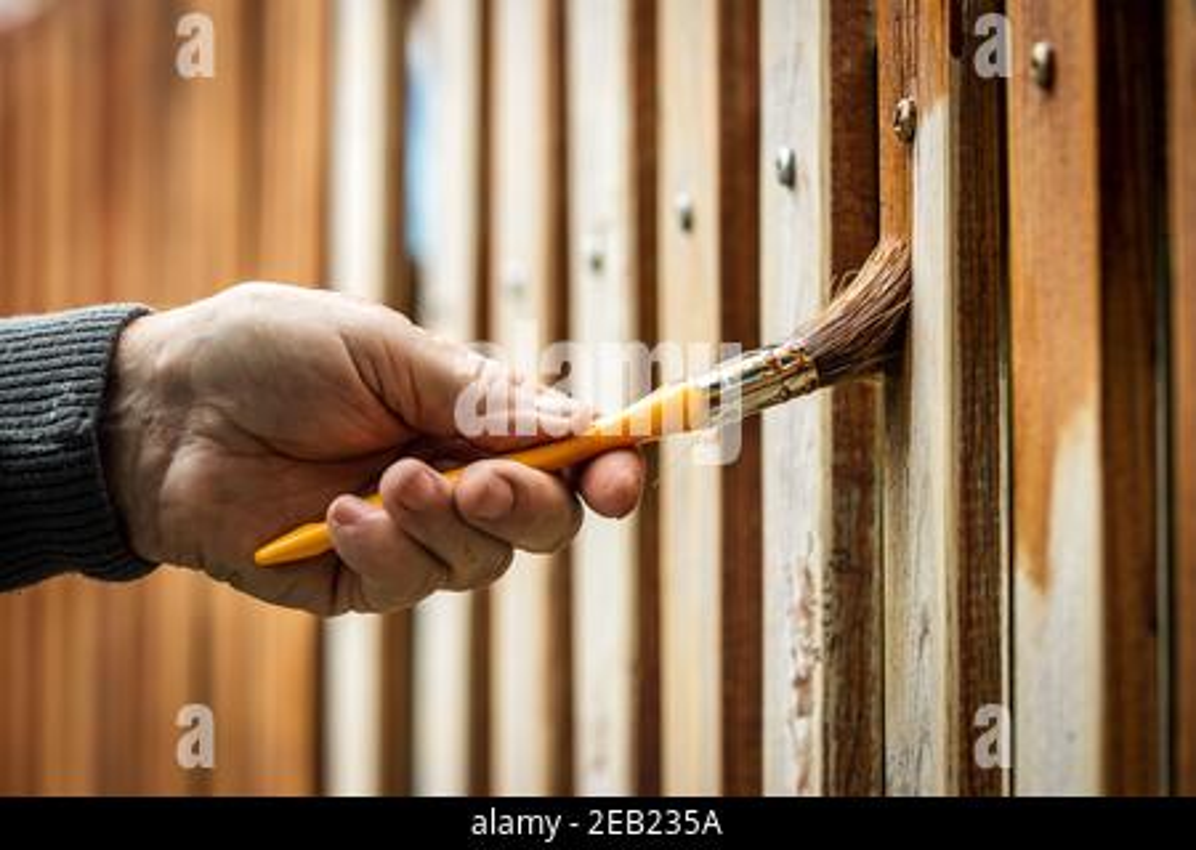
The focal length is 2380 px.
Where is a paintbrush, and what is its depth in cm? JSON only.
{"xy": [724, 389], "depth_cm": 60.9}
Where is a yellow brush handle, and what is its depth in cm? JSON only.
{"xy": [546, 460], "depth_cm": 62.3}
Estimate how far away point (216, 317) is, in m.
0.703
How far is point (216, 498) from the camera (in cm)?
71.4
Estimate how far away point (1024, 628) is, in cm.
62.1
